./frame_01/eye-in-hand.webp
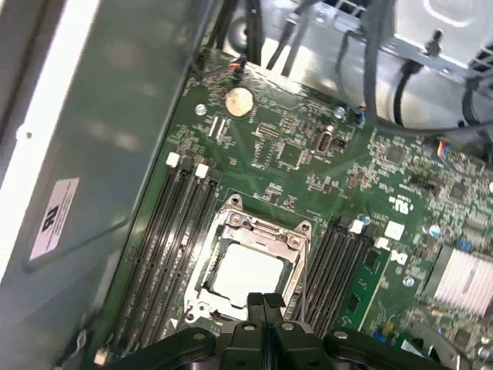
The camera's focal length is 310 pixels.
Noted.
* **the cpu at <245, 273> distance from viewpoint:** 222 millimeters
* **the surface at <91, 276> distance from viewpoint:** 188 millimeters
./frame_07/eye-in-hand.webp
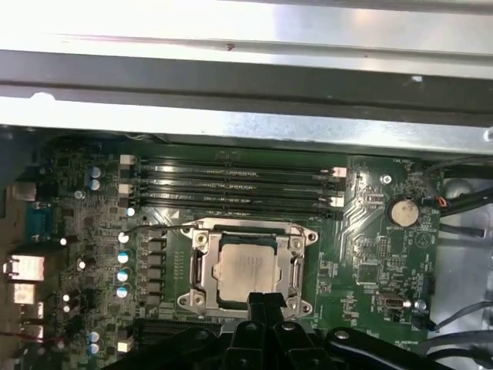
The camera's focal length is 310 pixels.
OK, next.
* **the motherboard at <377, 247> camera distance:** 232 millimeters
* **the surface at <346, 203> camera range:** 230 millimeters
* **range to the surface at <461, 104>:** 77 millimeters
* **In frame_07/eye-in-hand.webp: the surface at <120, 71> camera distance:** 76 millimeters
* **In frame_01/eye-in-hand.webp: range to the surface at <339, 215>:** 231 millimeters
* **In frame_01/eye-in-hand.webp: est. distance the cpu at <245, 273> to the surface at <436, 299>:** 147 millimeters
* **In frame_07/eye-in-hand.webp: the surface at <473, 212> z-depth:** 247 millimeters
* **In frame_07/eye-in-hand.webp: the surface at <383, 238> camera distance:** 232 millimeters
